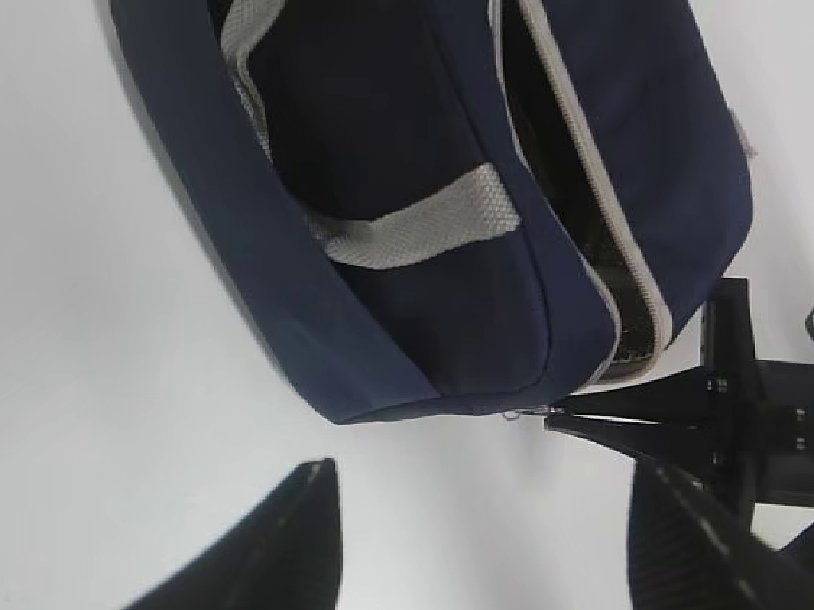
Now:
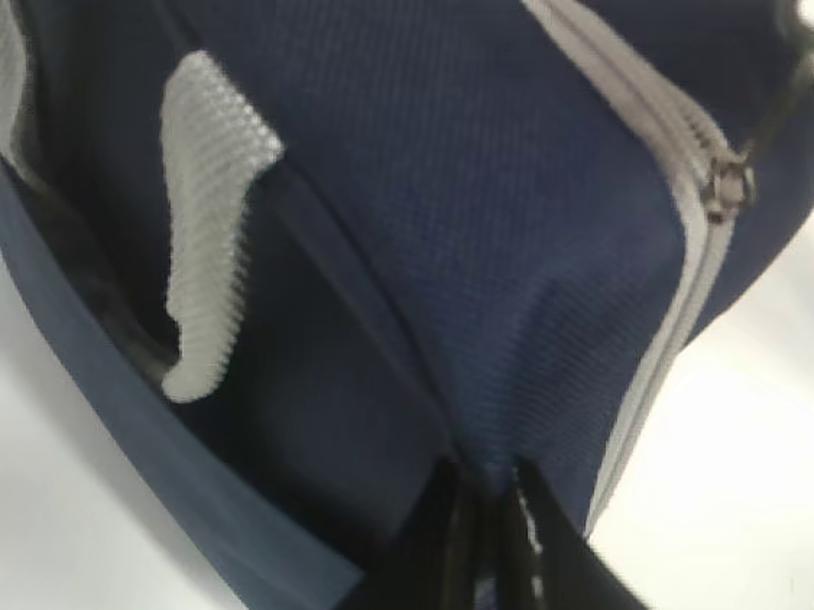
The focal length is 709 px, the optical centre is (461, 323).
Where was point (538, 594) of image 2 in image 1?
on the gripper
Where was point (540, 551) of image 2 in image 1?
on the gripper
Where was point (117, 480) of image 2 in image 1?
[207, 233]
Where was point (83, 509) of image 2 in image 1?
[177, 244]
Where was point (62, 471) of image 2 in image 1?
[171, 212]
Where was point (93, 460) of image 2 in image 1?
[194, 212]
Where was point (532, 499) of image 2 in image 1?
on the gripper
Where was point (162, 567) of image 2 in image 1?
[220, 308]
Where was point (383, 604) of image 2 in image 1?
on the gripper
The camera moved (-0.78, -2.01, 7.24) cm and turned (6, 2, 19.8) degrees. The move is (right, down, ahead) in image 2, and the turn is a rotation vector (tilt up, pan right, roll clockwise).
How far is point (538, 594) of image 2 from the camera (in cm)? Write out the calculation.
In image 1: it moves with the camera, so can't triangulate
Depth by eye ≈ 7.8 cm
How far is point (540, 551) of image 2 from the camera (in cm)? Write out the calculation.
In image 1: it moves with the camera, so can't triangulate
Depth by eye ≈ 8.6 cm
